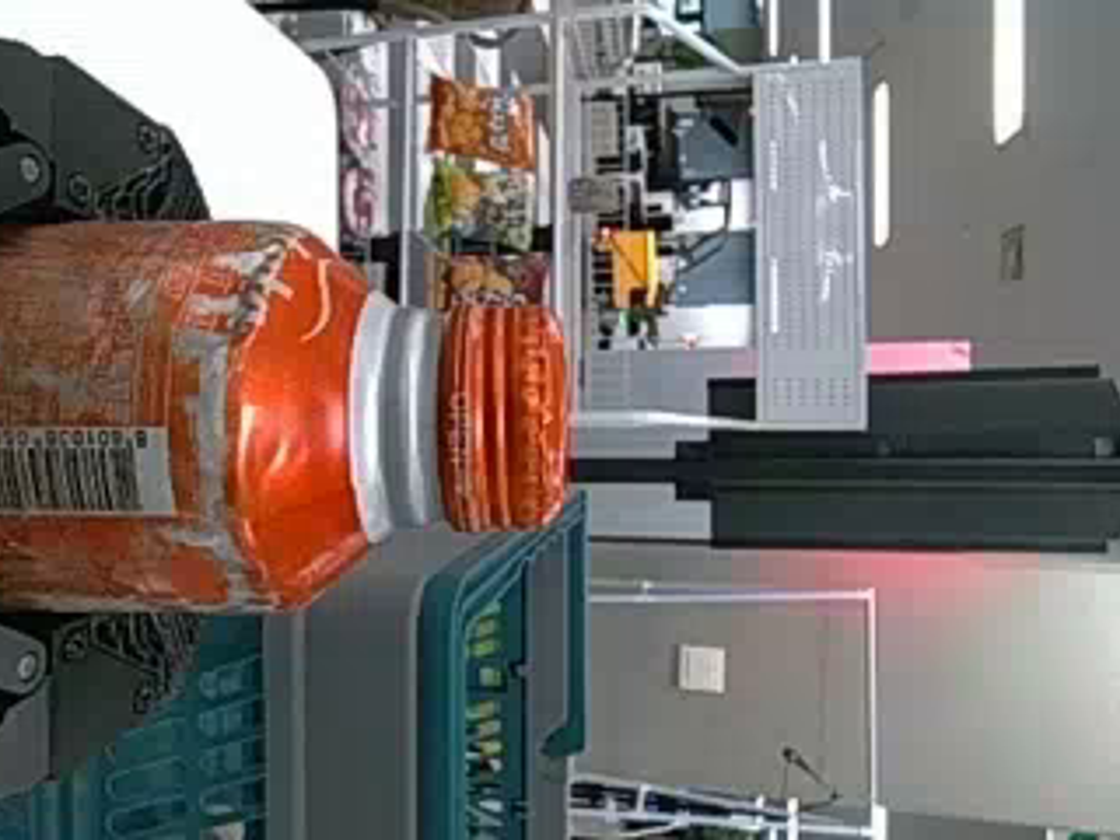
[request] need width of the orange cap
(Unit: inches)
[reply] 0.9 in.
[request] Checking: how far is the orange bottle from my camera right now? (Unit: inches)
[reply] 4.4 in.
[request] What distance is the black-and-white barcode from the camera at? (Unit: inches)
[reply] 4.5 in.
